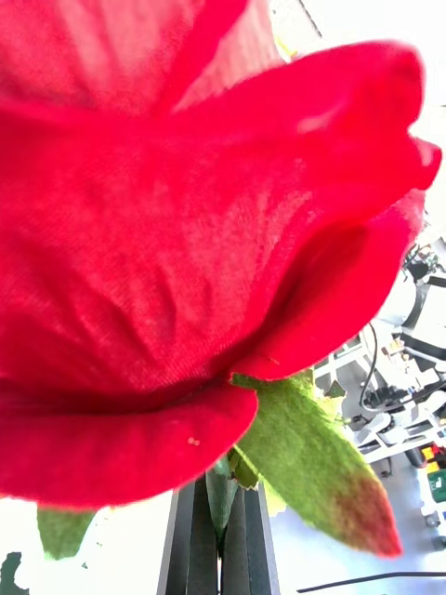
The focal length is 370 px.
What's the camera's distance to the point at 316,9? 4.09 meters
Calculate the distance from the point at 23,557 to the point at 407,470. 4.83 meters
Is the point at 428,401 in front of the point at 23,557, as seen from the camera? no
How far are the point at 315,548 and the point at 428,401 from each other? 1.06 meters
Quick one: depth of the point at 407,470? 4.17 meters
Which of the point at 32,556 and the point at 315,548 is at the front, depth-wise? the point at 32,556
